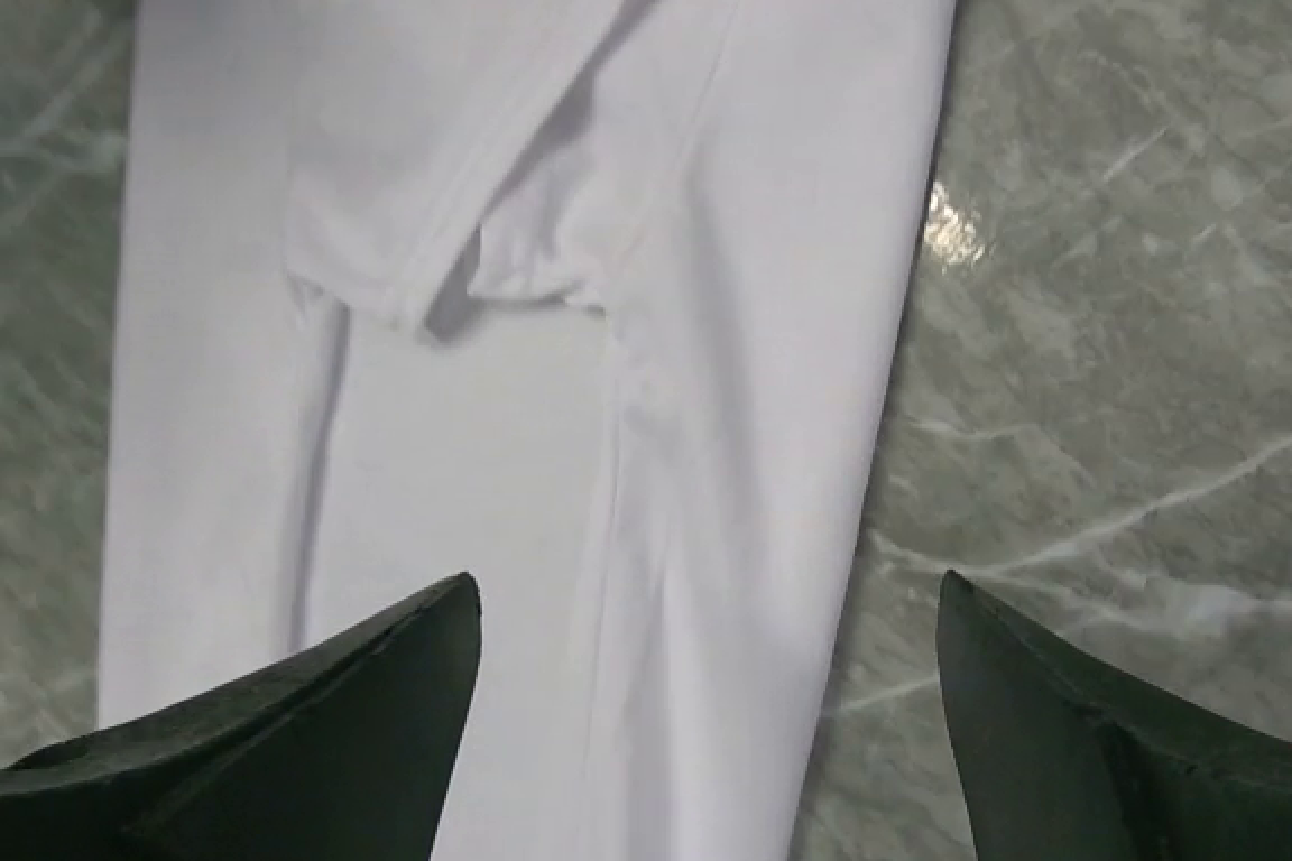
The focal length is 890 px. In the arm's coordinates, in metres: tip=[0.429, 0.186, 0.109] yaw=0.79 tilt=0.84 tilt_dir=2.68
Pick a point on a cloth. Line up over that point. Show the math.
Cloth: pixel (620, 184)
Going straight down, the gripper lands at: (833, 529)
Offset right in the image ~ -0.062 m
Offset up in the image ~ 0.094 m
Image right, in the arm's axes = (cos(yaw), sin(yaw)) = (cos(0.79), sin(0.79)) = (0.704, 0.710)
Image up, in the arm's axes = (-sin(yaw), cos(yaw)) = (-0.710, 0.704)
Move = offset right * image right + offset up * image up = -0.062 * (0.704, 0.710) + 0.094 * (-0.710, 0.704) = (-0.110, 0.022) m
New position = tip + move = (0.429, 0.186) + (-0.110, 0.022) = (0.319, 0.208) m
Distance to move = sqrt((-0.110)**2 + 0.022**2) = 0.112 m
Lined up before moving (within 0.02 m)? 0.112 >= 0.02, so no
